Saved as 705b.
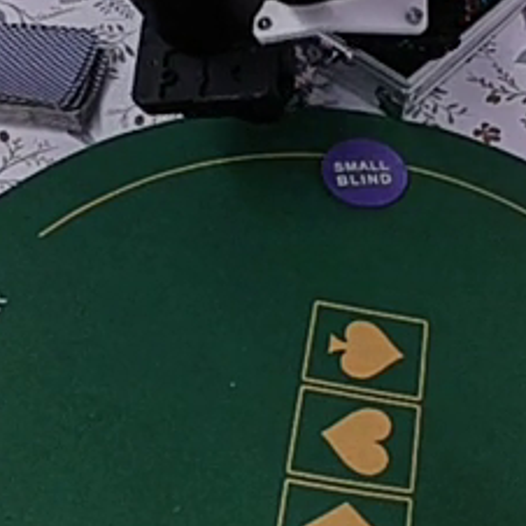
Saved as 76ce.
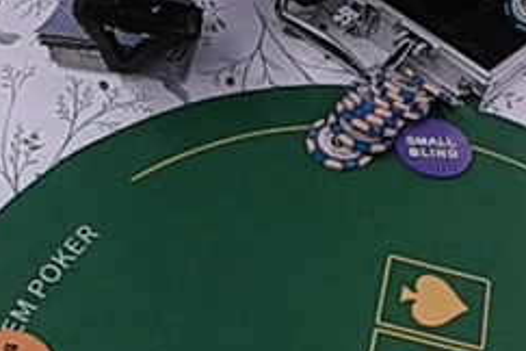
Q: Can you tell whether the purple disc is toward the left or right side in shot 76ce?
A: right
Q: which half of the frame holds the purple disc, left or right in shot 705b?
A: right
